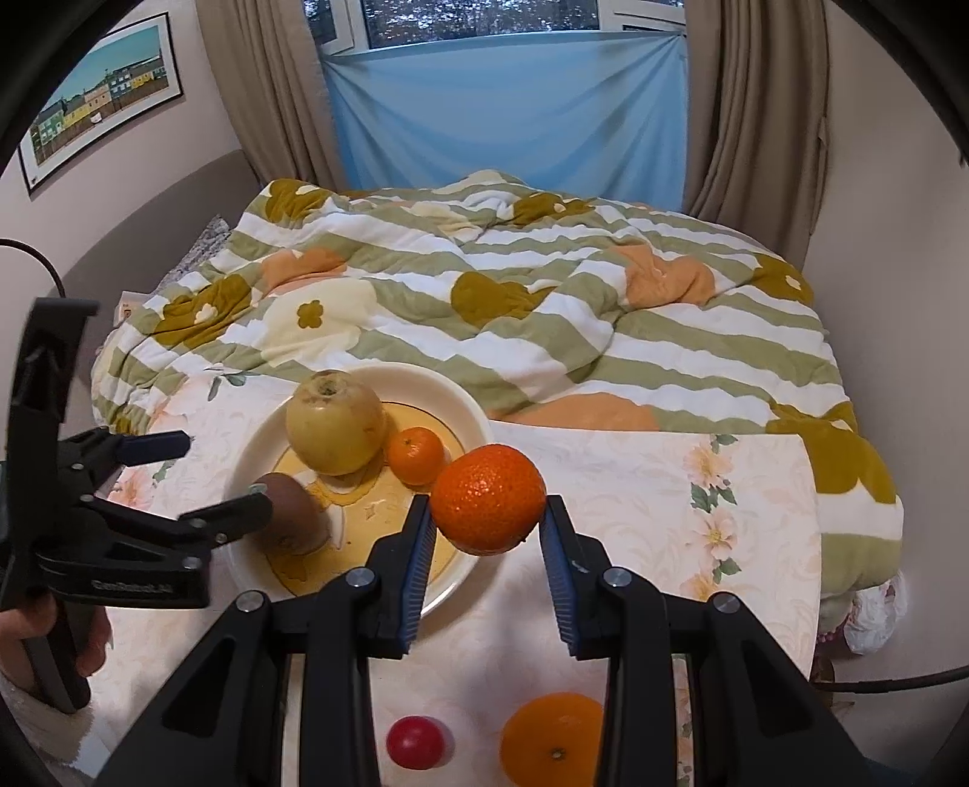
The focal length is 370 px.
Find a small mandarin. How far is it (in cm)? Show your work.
Location: (488, 498)
Edge pixels: (438, 528), (539, 474)
Apparent size = √((539 - 438)² + (528 - 474)²) = 115 px
True size ≈ 3.4 cm
Distance from the camera = focal length · true size / apparent size = 370 · 3.4 / 115 = 10.9 cm
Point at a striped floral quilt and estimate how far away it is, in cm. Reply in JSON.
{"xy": [545, 327], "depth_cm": 51.4}
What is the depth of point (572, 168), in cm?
110.5
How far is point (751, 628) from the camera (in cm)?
5.0
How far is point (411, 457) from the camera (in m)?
0.23
